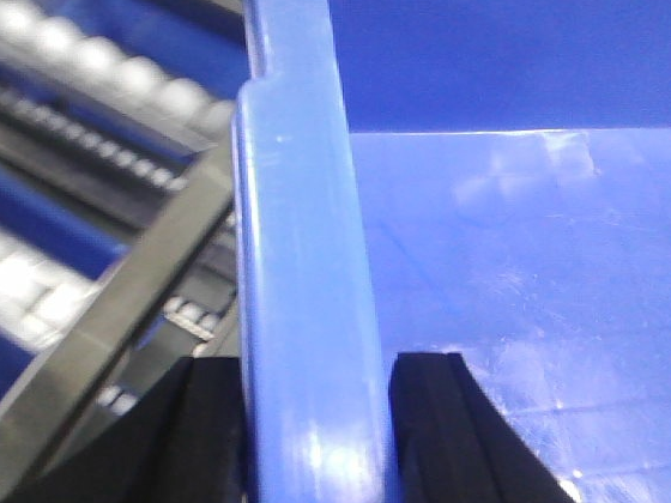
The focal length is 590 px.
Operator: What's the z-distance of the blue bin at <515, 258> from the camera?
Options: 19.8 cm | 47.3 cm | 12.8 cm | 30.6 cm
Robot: 30.6 cm
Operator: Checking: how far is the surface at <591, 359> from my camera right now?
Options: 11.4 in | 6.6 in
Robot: 11.4 in
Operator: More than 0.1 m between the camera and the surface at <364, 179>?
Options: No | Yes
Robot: Yes
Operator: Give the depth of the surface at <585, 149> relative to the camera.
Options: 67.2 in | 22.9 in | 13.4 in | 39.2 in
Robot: 13.4 in
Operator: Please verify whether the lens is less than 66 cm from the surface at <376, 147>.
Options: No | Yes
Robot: Yes
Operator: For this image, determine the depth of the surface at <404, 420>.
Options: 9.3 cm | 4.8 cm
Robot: 9.3 cm
